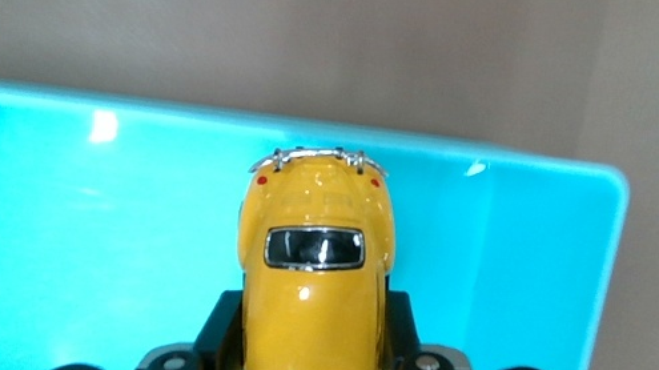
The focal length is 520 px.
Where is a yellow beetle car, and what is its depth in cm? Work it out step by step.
Location: (317, 229)
Endpoints: (243, 293), (384, 294)
Size in pixels = sqrt((384 - 243)^2 + (294 - 293)^2) = 141 px
True size: about 3.7 cm
Depth = focal length * true size / size in pixels = 520 * 3.7 / 141 = 13.6 cm
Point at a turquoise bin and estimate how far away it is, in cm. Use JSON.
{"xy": [77, 213], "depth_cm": 27.2}
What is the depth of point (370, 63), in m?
0.29
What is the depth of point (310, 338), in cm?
12.7
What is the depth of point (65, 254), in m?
0.27
